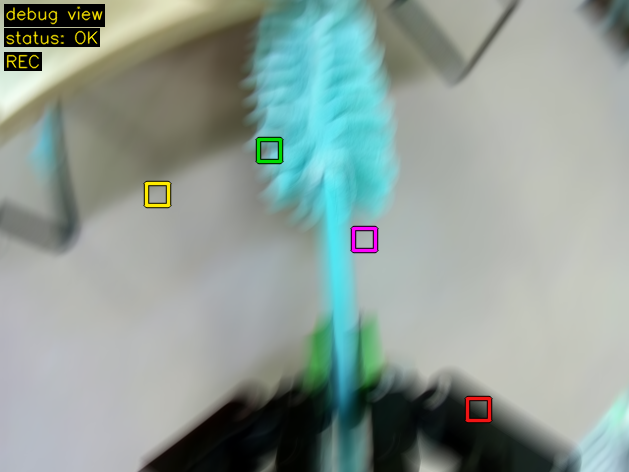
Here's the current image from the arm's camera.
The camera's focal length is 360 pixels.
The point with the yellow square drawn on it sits 27.1 cm from the camera.
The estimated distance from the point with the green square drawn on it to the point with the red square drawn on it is 12.5 cm.
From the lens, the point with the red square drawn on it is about 8.8 cm away.
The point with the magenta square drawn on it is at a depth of 27.7 cm.
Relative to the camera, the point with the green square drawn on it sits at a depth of 14.9 cm.
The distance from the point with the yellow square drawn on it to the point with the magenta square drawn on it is 17.2 cm.
